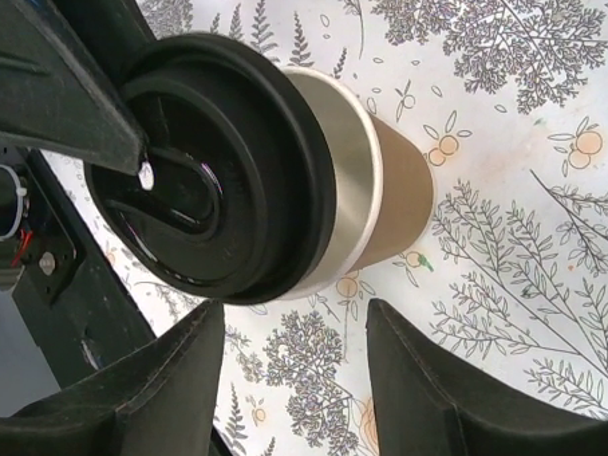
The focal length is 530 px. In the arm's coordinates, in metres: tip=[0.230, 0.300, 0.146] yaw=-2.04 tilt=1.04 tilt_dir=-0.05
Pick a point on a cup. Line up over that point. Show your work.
Cup: pixel (383, 177)
Where the gripper would land: (450, 291)
Offset right in the picture ≈ 0.007 m (as if seen from straight overhead; perspective puts the point's pixel left of the landing spot)
Offset up in the picture ≈ 0.043 m
Picture right, in the arm's axes = (cos(yaw), sin(yaw)) = (cos(-2.04), sin(-2.04)) = (-0.452, -0.892)
Picture up, in the arm's axes = (-sin(yaw), cos(yaw)) = (0.892, -0.452)
Move = offset right · picture right + offset up · picture up = 0.007 · (-0.452, -0.892) + 0.043 · (0.892, -0.452) = (0.035, -0.026) m
Goal = tip + move = (0.230, 0.300) + (0.035, -0.026) = (0.265, 0.274) m
Distance to move = √(0.035² + (-0.026)²) = 0.044 m
Lined up before the move (within 0.02 m)? 0.044 ≥ 0.02, so no
